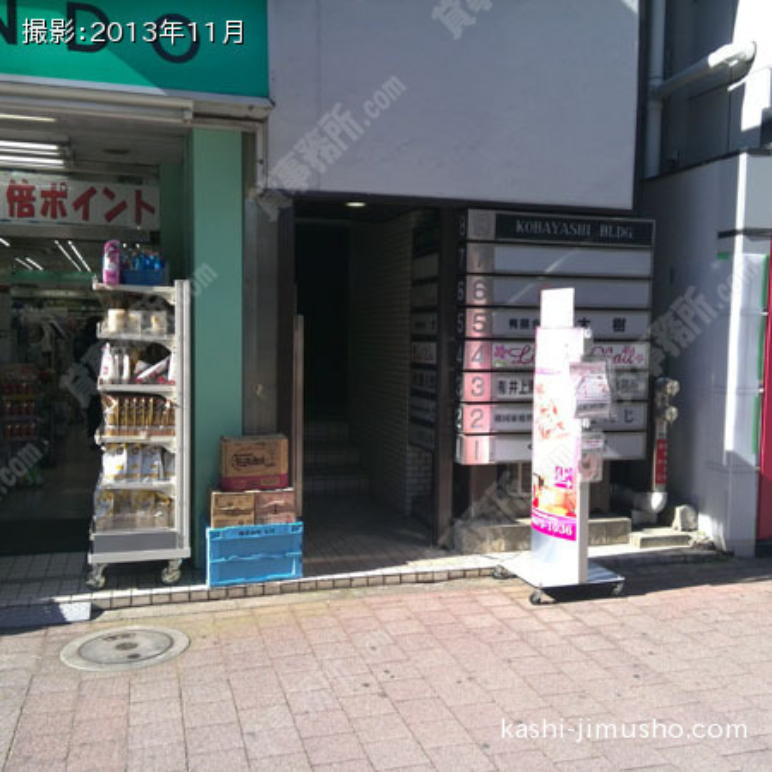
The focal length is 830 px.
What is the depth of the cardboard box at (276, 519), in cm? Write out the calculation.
Endpoints: (256, 520), (296, 516)
Actual size ≈ 23.1 cm
Apparent size = √((296 − 256)² + (520 − 516)²) = 40 px
Depth = focal length × actual size / apparent size = 830 × 23.1 / 40 = 479.3 cm
